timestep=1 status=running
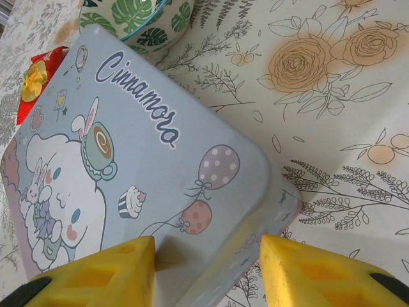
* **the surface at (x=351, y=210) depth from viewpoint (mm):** 130
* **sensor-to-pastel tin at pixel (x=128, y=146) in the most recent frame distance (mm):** 116
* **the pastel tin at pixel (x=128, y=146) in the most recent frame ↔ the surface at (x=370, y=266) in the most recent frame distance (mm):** 101
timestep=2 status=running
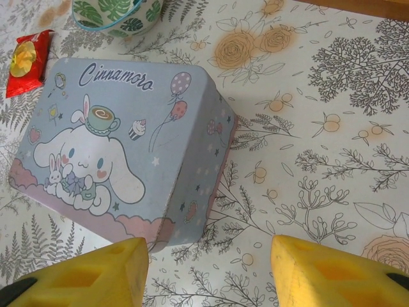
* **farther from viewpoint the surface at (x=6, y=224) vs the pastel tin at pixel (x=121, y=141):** surface at (x=6, y=224)
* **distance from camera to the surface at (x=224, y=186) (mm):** 219
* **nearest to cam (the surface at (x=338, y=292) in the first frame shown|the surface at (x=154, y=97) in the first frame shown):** surface at (x=338, y=292) in the first frame shown
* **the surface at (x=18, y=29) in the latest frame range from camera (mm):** 452
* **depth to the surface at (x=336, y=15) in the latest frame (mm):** 215
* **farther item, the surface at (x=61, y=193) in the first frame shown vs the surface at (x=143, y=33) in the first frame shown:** surface at (x=143, y=33) in the first frame shown
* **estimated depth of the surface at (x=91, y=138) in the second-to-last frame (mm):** 133
